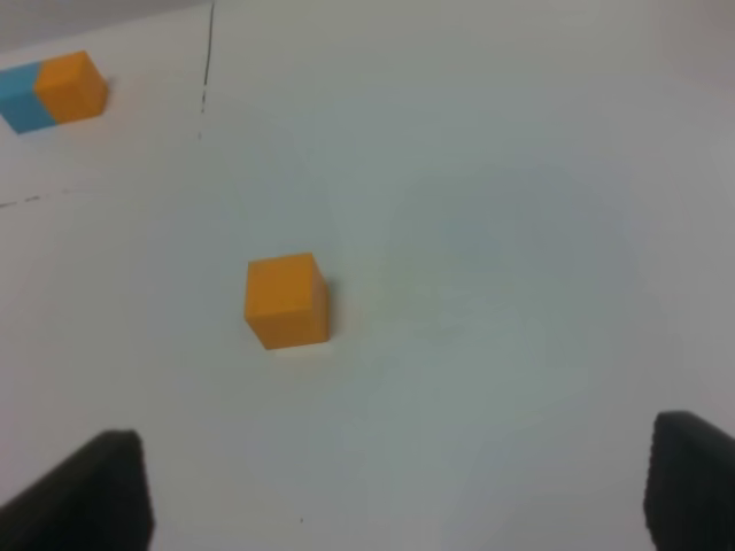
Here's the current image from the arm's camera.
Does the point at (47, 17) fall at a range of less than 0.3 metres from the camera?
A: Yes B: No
B
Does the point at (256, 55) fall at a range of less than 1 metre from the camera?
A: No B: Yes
B
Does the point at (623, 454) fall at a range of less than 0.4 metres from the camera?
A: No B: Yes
B
